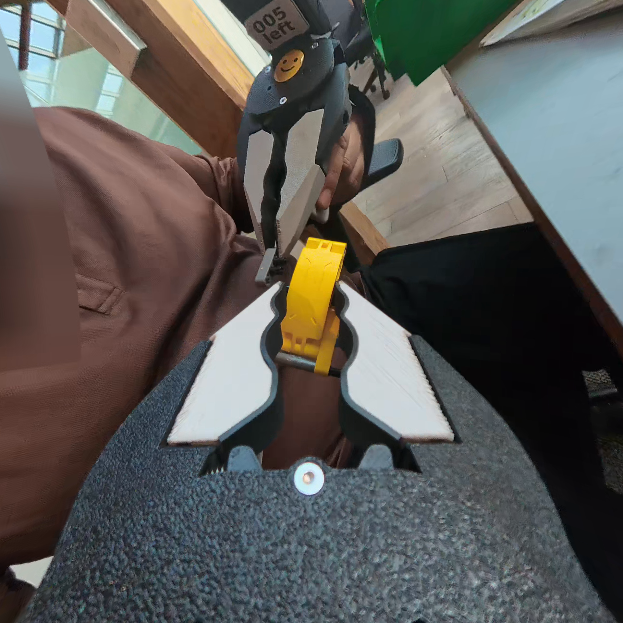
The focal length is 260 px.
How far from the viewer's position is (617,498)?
7.15 inches

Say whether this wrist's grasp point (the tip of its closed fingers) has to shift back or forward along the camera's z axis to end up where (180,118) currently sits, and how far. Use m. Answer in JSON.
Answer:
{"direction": "forward", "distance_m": 0.511}

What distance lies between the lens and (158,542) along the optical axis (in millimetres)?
43

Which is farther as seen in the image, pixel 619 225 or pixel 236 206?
pixel 236 206

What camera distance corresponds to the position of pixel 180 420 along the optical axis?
67mm

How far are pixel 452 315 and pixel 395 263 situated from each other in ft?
0.377

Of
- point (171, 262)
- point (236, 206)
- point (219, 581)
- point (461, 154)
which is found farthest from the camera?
point (461, 154)

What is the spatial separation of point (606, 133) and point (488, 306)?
156 millimetres

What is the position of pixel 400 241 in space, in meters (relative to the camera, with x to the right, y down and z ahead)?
(0.434, -0.339, 1.274)

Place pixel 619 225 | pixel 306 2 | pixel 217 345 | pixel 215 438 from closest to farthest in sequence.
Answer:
pixel 215 438
pixel 217 345
pixel 619 225
pixel 306 2

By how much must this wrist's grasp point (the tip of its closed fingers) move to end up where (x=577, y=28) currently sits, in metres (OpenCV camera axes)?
(0.207, -0.206, 0.050)

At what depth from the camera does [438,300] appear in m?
0.296

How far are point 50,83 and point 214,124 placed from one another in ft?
9.763

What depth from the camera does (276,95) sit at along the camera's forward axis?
0.190 m

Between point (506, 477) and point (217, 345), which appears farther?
point (217, 345)

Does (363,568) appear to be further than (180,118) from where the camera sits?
No

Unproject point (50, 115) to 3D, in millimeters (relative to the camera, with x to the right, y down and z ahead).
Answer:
(-239, -180, 239)

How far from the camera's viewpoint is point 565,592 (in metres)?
0.041

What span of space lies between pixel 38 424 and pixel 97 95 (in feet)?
11.177

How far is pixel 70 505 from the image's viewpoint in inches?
7.59

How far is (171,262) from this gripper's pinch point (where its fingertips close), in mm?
159

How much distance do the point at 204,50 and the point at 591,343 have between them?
0.853 metres

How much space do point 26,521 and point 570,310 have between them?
0.470 meters

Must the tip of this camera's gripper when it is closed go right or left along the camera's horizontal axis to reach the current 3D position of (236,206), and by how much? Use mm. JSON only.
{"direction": "left", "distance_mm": 115}

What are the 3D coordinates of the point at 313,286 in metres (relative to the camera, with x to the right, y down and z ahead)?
(0.001, -0.014, 0.143)

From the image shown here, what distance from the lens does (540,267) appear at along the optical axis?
26.2cm

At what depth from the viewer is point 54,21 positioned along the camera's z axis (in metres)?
3.513
